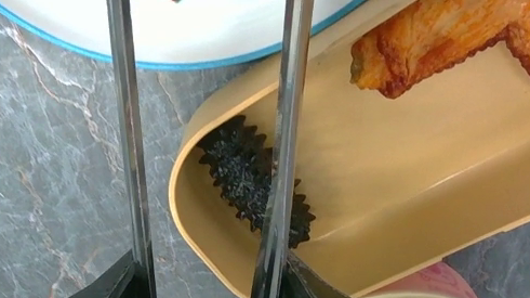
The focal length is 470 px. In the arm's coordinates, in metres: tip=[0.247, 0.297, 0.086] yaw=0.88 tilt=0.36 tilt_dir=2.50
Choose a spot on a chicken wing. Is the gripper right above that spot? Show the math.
Chicken wing: pixel (508, 1)
Going straight down, the gripper lands at: (213, 177)
Offset right in the image ≈ 0.100 m
Offset up in the image ≈ 0.070 m
Image right, in the arm's axes = (cos(yaw), sin(yaw)) = (cos(0.88), sin(0.88)) = (0.637, 0.771)
Image up, in the arm's axes = (-sin(yaw), cos(yaw)) = (-0.771, 0.637)
Move = offset right * image right + offset up * image up = 0.100 * (0.637, 0.771) + 0.070 * (-0.771, 0.637) = (0.010, 0.122) m
New position = tip + move = (0.247, 0.297) + (0.010, 0.122) = (0.257, 0.419) m
Distance to move = sqrt(0.010^2 + 0.122^2) = 0.122 m
Lined up (within 0.02 m)? 0.122 >= 0.02, so no
